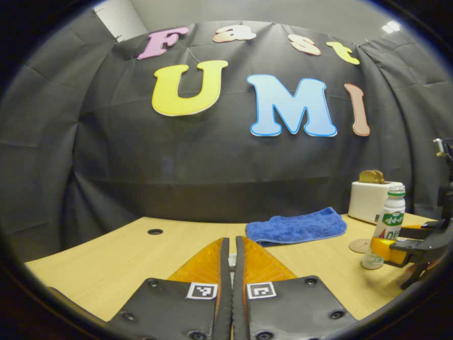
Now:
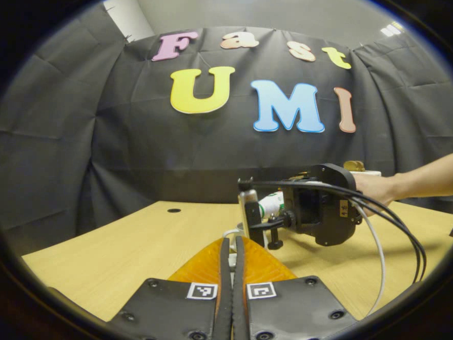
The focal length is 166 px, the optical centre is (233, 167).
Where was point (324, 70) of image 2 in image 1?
[331, 65]
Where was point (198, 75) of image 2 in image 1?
[184, 71]
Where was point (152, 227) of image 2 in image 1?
[126, 255]
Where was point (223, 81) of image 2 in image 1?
[213, 77]
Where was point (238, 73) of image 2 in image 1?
[231, 67]
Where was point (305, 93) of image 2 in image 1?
[312, 90]
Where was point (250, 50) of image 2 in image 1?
[246, 42]
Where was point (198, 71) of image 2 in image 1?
[185, 67]
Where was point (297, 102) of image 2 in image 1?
[303, 100]
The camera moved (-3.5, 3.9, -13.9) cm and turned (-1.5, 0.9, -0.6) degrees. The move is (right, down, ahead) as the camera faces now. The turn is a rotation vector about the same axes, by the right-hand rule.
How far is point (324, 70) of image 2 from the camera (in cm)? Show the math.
Match in image 1: (331, 65)
Lens distortion: too large to triangulate
Depth by eye ≈ 73.2 cm
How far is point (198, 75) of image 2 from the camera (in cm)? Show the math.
Match in image 1: (184, 71)
Lens distortion: too large to triangulate
Depth by eye ≈ 73.0 cm
